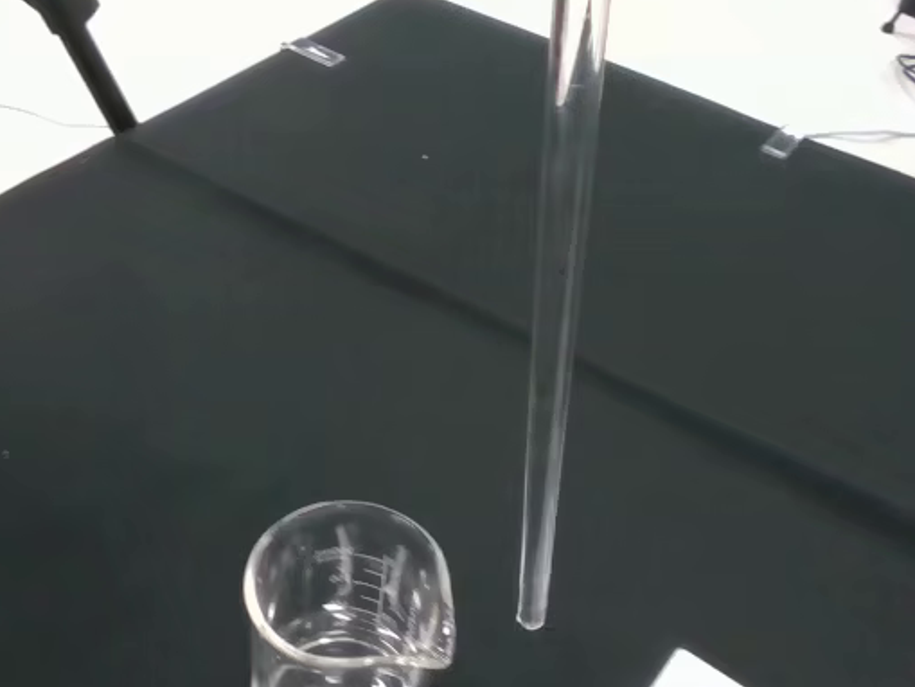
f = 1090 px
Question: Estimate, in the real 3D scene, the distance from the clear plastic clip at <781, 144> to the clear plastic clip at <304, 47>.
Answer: 37.0 cm.

